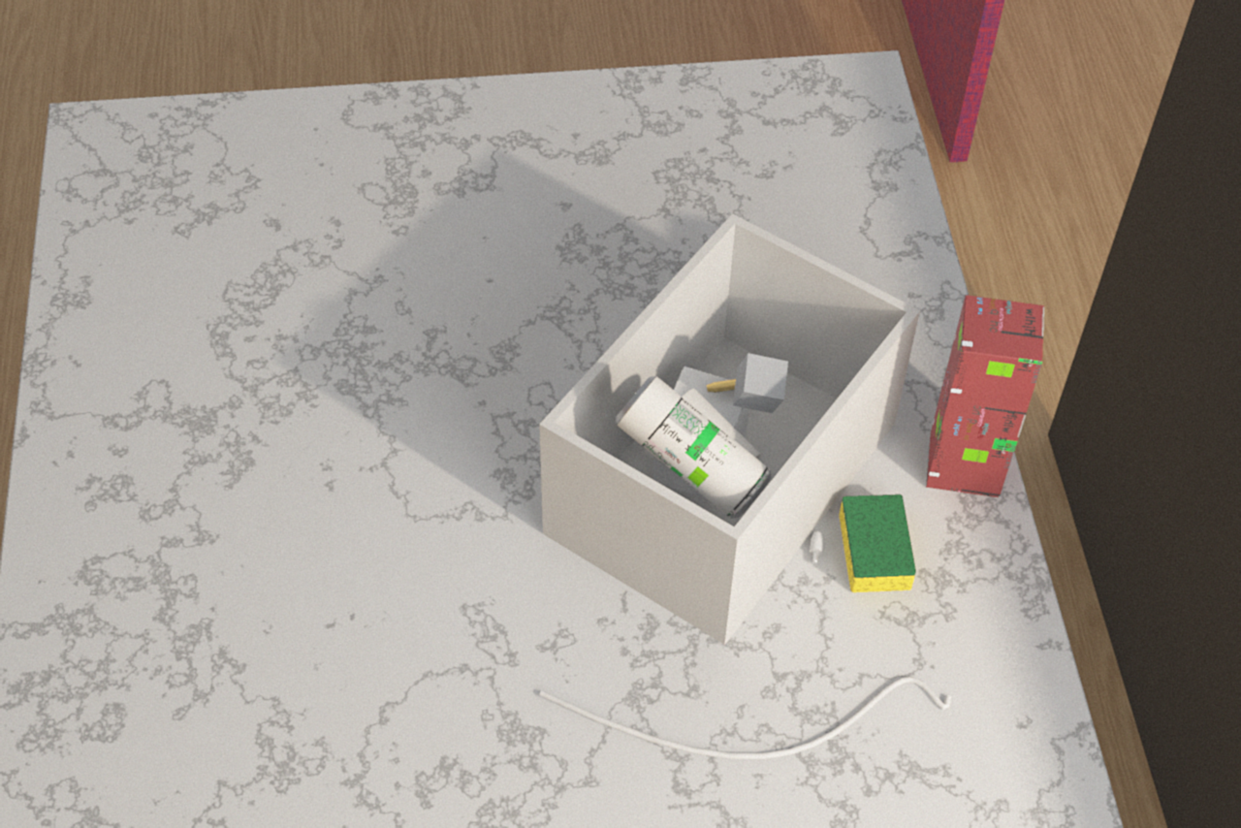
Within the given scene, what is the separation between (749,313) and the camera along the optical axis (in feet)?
5.906

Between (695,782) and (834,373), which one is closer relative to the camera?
(695,782)

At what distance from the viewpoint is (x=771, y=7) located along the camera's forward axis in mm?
3353

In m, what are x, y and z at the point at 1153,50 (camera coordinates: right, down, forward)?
(0.945, -0.644, 3.300)

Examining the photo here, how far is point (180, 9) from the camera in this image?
3.324m

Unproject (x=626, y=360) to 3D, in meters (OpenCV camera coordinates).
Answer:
(0.006, -0.048, 1.653)

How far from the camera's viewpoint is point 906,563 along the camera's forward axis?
5.456 ft

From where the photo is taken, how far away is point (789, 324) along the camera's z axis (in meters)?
1.774

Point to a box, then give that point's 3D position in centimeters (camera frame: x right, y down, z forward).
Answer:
(985, 395), at (32.0, -1.7, 162.8)

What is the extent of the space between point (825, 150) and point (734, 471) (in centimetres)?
58.6

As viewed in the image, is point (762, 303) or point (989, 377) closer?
point (989, 377)

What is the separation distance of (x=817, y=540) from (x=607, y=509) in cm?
21.6

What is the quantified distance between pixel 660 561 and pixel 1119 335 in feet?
3.493

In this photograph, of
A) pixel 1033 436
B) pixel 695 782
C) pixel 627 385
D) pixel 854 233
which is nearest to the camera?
pixel 695 782

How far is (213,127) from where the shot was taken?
79.63 inches

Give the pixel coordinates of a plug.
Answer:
(816, 546)

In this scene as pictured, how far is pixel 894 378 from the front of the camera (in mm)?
1702

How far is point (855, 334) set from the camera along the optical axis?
1723 mm

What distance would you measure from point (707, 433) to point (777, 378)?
0.129 meters
